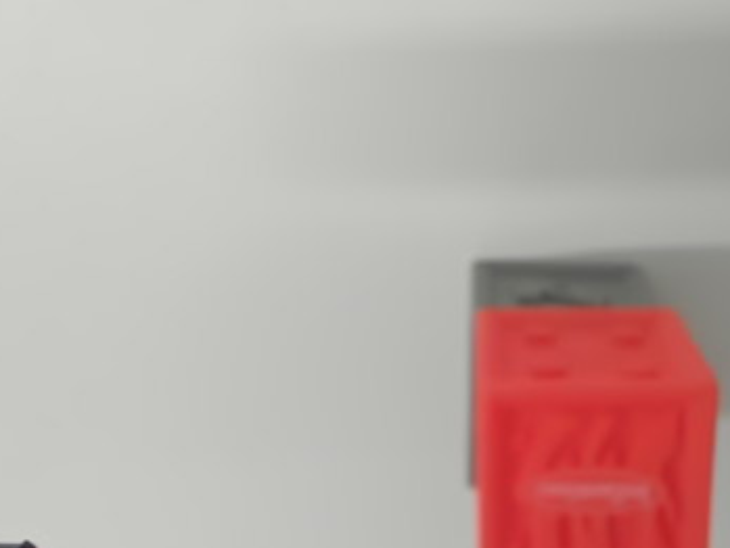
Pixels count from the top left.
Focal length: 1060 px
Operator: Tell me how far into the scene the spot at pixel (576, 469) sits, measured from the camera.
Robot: About 242 millimeters.
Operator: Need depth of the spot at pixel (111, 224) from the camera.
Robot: About 348 millimeters.
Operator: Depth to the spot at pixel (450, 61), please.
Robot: About 322 millimeters.
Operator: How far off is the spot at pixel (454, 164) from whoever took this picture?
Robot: About 331 millimeters.
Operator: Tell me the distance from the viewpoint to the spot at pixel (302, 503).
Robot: About 372 millimeters.
